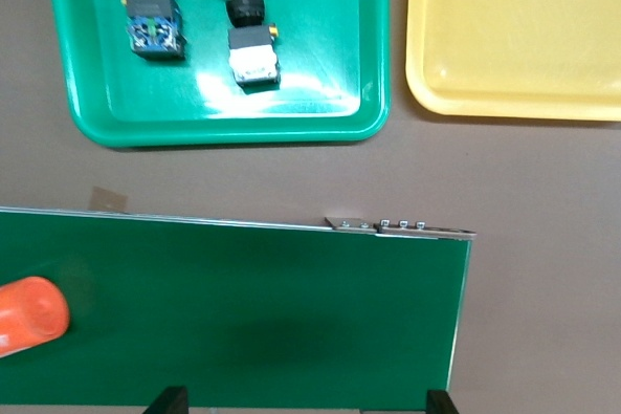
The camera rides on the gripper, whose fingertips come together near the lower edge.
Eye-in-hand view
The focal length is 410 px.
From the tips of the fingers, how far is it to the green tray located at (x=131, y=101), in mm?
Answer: The gap from the gripper tips to the green tray located at (x=131, y=101) is around 300 millimetres.
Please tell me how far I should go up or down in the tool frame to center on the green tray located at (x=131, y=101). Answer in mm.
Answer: The up/down offset of the green tray located at (x=131, y=101) from the tool axis, in the gripper's frame, is 165 millimetres up.
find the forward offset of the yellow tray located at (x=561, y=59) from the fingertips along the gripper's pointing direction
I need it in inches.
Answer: The yellow tray located at (x=561, y=59) lies ahead of the gripper tips, along the gripper axis, by 8.8 inches.
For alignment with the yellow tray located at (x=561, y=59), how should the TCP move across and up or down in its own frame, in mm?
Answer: To center the yellow tray located at (x=561, y=59) on the tool axis, the gripper moves 215 millimetres to the right and 210 millimetres up.
